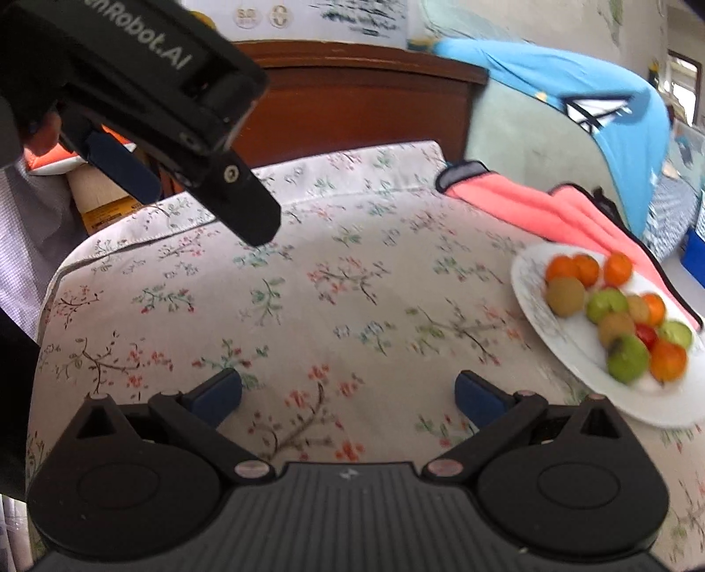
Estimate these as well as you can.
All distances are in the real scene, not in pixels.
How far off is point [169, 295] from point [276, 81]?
25.5 cm.
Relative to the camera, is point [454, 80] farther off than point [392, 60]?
Yes.
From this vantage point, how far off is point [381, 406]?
15.0 cm.
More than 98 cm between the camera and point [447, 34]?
No.
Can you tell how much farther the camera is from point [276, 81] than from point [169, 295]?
8.7 cm.
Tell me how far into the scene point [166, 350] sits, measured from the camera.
17.1 cm.
